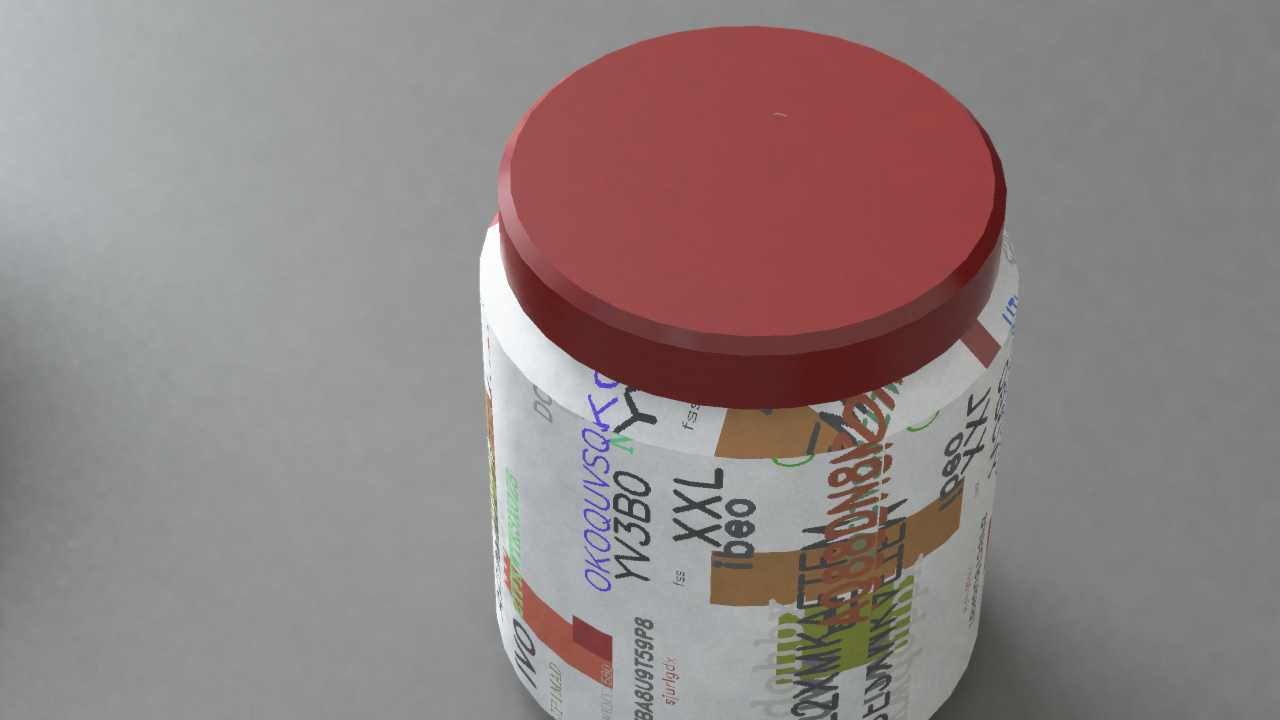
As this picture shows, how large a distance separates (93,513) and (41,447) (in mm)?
21

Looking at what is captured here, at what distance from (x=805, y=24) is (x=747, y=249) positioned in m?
0.22

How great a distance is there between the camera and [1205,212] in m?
0.60

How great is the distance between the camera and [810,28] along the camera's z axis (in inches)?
25.44

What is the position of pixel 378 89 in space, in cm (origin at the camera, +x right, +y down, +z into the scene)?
(-5.7, -5.9, 63.0)

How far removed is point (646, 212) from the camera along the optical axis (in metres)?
0.44

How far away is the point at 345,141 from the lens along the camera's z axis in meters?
0.62

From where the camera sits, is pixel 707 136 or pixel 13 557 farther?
pixel 13 557

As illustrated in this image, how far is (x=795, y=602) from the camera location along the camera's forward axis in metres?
0.45

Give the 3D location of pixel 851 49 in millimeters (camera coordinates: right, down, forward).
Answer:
(35, -51, 469)

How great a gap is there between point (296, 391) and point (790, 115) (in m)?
0.14

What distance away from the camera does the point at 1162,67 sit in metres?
0.64

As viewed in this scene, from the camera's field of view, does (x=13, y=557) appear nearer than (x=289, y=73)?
Yes

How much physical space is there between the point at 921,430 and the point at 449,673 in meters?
0.11

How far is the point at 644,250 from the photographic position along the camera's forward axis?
433 mm

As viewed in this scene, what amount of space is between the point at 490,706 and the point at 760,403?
104 millimetres

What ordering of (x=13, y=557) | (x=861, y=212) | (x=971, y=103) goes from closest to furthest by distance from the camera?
(x=861, y=212)
(x=13, y=557)
(x=971, y=103)

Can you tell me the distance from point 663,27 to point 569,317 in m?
0.23

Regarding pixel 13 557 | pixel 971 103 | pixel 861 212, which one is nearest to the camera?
pixel 861 212

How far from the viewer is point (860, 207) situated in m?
0.44

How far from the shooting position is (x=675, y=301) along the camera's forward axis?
425mm

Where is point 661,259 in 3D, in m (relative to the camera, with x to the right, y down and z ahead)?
(0.003, -0.015, 0.431)
